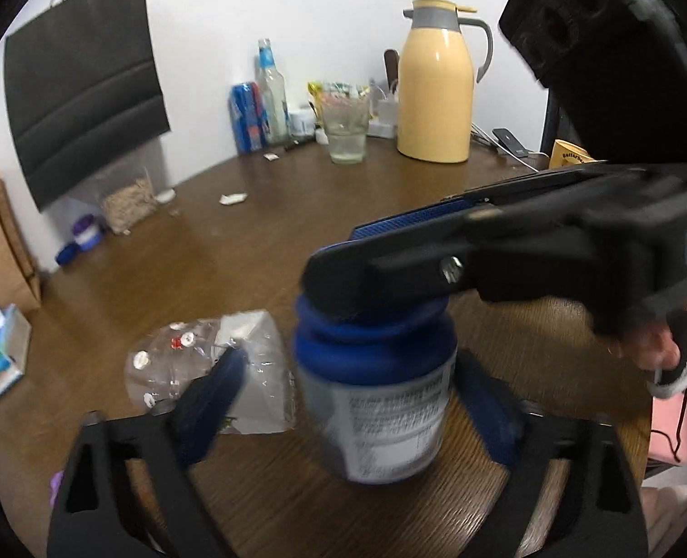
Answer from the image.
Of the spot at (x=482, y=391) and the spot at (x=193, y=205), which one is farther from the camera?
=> The spot at (x=193, y=205).
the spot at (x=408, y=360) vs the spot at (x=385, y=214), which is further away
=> The spot at (x=385, y=214).
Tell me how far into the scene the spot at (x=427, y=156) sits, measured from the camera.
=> 44.2 cm.
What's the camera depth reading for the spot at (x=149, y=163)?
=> 42.5 cm.
